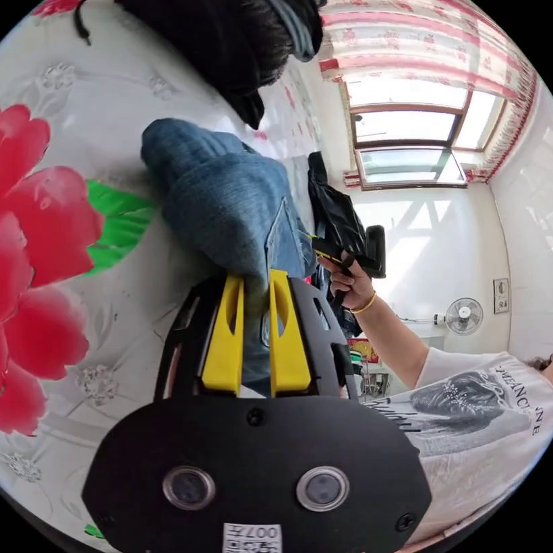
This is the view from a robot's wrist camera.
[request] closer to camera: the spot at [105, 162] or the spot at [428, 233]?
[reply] the spot at [105, 162]
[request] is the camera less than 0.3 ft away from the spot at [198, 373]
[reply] yes
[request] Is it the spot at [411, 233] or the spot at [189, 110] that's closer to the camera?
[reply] the spot at [189, 110]
